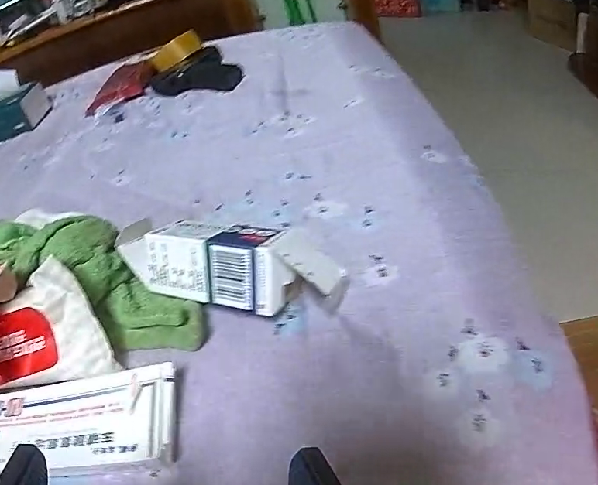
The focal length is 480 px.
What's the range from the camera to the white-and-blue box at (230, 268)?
23.3 centimetres
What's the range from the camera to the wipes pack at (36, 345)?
22.4 centimetres
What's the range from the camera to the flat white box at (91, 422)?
19.0 centimetres
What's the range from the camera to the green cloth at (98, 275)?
24.3 centimetres
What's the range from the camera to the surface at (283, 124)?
43.5 centimetres
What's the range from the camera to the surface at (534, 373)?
19.2 centimetres
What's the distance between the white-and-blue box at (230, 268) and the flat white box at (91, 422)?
10.1 centimetres
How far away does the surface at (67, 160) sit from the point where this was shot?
47.1 centimetres
